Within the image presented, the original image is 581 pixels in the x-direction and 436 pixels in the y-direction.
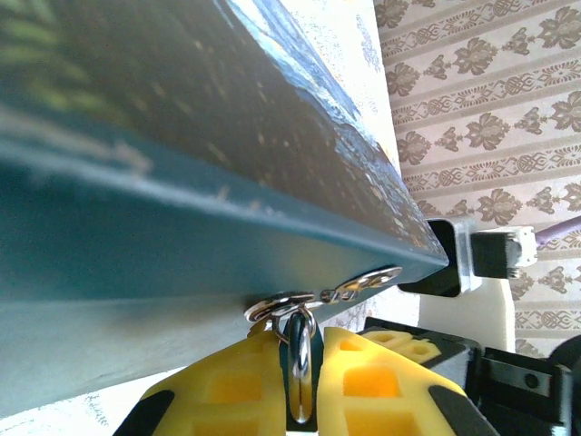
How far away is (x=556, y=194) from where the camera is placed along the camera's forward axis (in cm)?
60.8

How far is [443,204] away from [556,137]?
0.21 m

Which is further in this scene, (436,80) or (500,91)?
(436,80)

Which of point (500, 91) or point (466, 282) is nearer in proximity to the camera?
point (466, 282)

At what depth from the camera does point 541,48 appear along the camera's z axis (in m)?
0.60

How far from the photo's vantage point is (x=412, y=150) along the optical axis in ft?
2.34

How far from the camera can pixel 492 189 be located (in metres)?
0.65

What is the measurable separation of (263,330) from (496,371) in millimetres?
135

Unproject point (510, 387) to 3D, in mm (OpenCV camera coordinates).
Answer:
(98, 77, 159)

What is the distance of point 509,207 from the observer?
0.64 metres

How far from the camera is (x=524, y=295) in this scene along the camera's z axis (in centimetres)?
64.1

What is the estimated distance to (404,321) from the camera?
548mm

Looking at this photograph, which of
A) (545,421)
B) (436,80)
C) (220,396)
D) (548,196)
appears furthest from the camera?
(436,80)

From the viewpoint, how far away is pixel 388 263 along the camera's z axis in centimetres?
9.5

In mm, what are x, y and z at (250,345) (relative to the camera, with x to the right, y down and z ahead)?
(-10, 29, 81)

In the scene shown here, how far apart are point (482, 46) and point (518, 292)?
1.495 feet

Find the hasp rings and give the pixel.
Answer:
(320,294)

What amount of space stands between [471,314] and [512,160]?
0.56m

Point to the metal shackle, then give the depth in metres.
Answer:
[301,357], 0.071 metres
